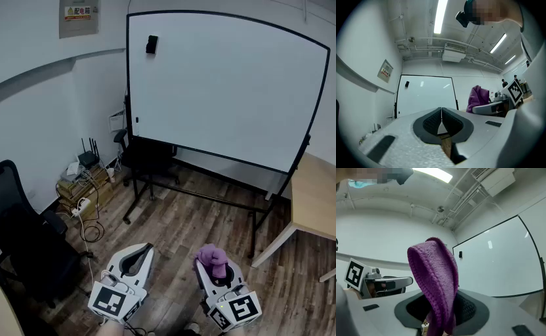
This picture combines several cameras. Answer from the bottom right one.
Would the purple cloth at pixel (434, 274) be more than 0.03 meters from the camera in this shot? Answer yes or no. Answer: Yes.
Camera distance of the whiteboard at pixel (499, 261)? (Unit: m) Answer: 0.6 meters.
In three-dimensional space, how far apart are the purple cloth at pixel (434, 274) and the whiteboard at pixel (499, 261)? (Unit: m) Answer: Around 0.9 meters, point to point.
Tell me which of the surface at (450, 207) and the surface at (458, 220) is more distant from the lens. Answer: The surface at (458, 220) is further away.
Tell me: the surface at (480, 288) or the surface at (474, 227), which is nearer the camera? Answer: It's the surface at (480, 288).
